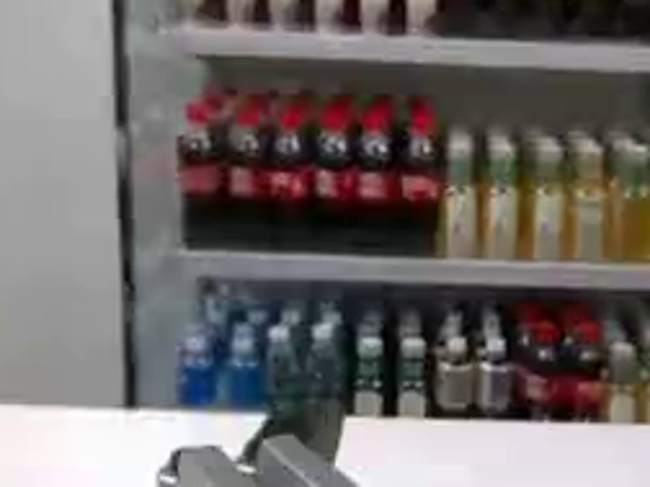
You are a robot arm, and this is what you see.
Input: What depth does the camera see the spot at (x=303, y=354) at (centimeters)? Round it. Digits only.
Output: 147
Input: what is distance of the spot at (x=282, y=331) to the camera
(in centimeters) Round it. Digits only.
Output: 145
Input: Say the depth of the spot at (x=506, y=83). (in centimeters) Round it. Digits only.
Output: 164
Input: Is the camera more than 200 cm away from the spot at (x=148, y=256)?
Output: No
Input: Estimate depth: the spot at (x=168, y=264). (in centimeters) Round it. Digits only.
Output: 145
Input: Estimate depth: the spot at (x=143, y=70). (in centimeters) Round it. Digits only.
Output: 136
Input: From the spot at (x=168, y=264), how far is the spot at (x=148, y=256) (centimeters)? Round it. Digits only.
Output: 5
